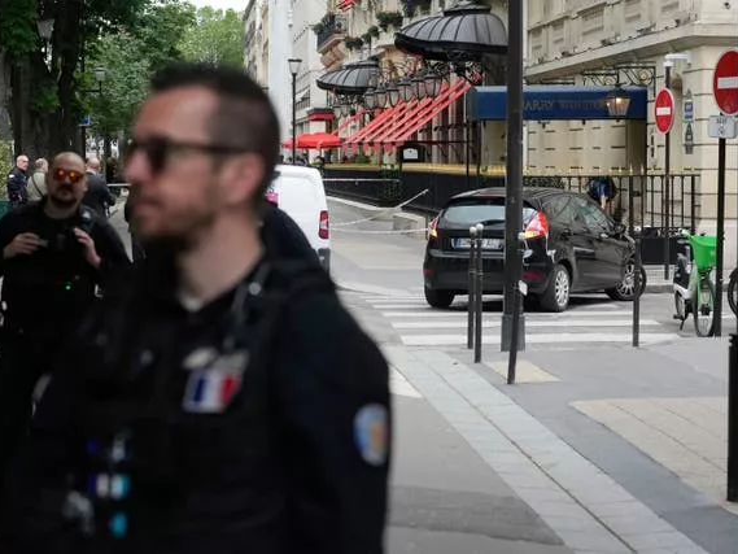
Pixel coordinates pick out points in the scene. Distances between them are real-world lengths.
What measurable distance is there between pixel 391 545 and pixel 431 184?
32.6 m

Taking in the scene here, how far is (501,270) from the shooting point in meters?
18.3

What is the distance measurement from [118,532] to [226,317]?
0.37 meters

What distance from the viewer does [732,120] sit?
14.1m

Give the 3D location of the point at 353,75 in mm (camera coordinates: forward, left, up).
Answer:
(62093, 635, 8201)

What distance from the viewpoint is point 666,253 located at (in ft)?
78.0

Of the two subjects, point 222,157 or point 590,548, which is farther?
point 590,548

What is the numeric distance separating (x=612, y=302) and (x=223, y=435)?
18.1 m

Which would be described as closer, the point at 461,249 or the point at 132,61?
the point at 461,249

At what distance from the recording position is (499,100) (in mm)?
29505

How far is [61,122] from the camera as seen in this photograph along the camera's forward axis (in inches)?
1802

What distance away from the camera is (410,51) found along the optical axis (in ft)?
127

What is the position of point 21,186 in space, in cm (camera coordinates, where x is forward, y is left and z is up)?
(2872, 656, 171)

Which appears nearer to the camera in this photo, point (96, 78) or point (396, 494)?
point (396, 494)

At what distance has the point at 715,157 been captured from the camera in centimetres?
2654

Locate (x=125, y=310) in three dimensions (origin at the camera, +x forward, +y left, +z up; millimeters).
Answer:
(2443, 391, -54)

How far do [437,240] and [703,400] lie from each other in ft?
27.2

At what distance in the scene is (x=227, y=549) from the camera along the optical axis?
7.52 ft

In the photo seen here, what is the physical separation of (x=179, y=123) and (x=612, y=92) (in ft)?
87.6

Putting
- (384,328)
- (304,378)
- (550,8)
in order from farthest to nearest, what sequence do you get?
(550,8), (384,328), (304,378)

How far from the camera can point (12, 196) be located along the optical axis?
28377mm

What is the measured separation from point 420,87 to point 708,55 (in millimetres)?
24716

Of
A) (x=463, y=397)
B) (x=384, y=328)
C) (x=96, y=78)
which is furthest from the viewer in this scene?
(x=96, y=78)
